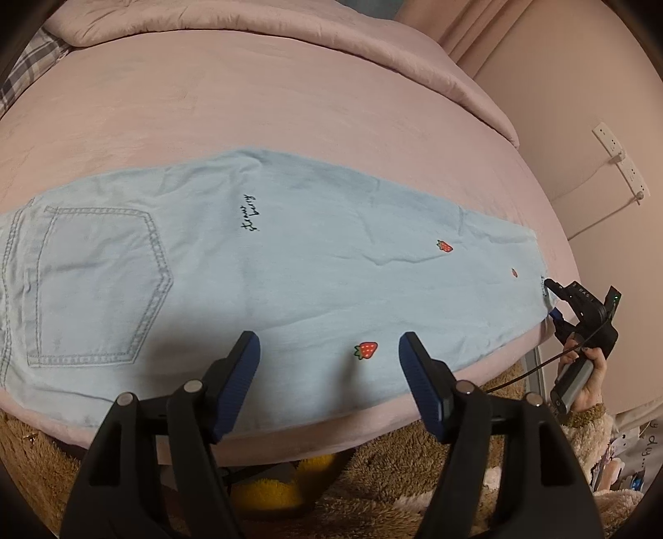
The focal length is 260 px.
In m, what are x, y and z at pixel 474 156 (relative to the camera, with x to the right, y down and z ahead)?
(0.299, -0.245, 0.438)

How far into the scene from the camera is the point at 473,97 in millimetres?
602

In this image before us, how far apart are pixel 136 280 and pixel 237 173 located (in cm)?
11.7

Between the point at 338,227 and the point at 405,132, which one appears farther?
the point at 405,132

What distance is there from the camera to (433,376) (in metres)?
0.079

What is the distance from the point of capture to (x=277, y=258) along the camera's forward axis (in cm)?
17.1

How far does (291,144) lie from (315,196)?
0.087 m

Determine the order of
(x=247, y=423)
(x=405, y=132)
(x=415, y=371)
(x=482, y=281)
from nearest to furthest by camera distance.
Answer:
1. (x=415, y=371)
2. (x=247, y=423)
3. (x=482, y=281)
4. (x=405, y=132)

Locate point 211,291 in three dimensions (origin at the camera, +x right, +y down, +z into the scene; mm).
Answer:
(-78, 13, 147)

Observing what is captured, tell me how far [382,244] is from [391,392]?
120mm

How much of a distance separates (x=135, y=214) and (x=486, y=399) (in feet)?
0.727

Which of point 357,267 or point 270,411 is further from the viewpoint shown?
point 357,267

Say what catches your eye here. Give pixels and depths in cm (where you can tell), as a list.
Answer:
- brown fuzzy rug [373, 468]: 23.5 cm
- pink bed [269, 108]: 25.9 cm
- folded pink duvet [289, 32]
- wall socket strip [622, 162]

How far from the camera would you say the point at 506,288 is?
26.7cm

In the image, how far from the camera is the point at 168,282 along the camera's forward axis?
136mm

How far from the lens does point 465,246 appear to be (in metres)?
0.258

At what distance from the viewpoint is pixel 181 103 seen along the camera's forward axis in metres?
0.214

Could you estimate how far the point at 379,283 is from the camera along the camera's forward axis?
196 millimetres
